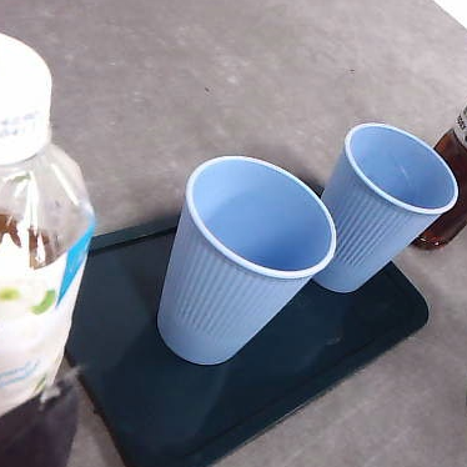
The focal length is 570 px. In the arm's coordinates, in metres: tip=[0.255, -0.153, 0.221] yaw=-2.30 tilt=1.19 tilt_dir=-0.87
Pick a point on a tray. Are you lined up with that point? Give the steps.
Tray: at (240, 420)
Where the gripper would land, going straight down: below the image
Offset right in the image ≈ 0.042 m
Offset up in the image ≈ 0.106 m
Image right, in the arm's axes = (cos(yaw), sin(yaw)) = (cos(-2.30), sin(-2.30)) = (-0.666, -0.746)
Image up, in the arm's axes = (-sin(yaw), cos(yaw)) = (0.746, -0.666)
Move = offset right × image right + offset up × image up = 0.042 × (-0.666, -0.746) + 0.106 × (0.746, -0.666) = (0.051, -0.102) m
Goal = tip + move = (0.255, -0.153) + (0.051, -0.102) = (0.306, -0.255) m
Length of the move = √(0.051² + (-0.102)²) = 0.114 m
Lined up (within 0.02 m)? 0.114 ≥ 0.02, so no
